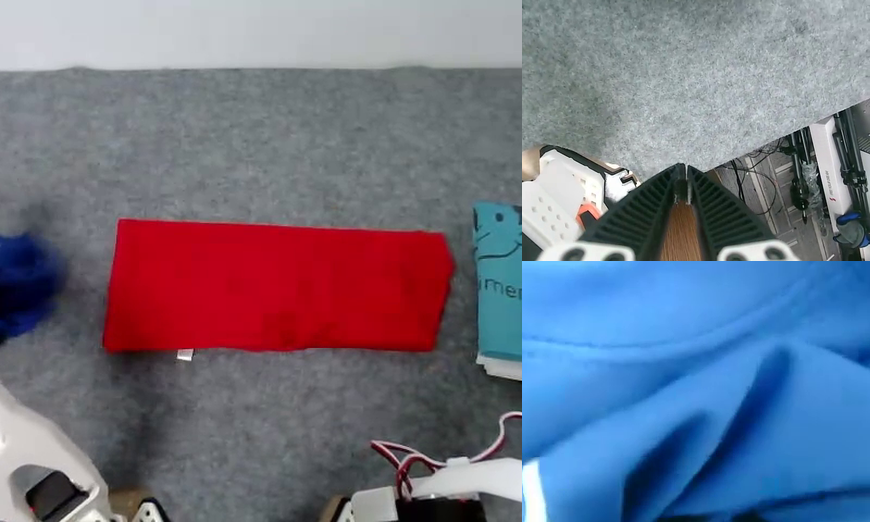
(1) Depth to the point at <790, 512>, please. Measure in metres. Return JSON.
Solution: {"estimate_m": 0.11}
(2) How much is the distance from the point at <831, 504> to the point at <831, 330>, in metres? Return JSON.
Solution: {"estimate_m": 0.04}
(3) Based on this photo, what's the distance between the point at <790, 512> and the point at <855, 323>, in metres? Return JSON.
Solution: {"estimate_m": 0.05}
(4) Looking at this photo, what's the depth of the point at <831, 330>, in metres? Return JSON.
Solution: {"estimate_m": 0.10}
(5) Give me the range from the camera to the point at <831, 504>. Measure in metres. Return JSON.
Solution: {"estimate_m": 0.11}
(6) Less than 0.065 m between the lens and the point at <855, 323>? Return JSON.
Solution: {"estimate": false}
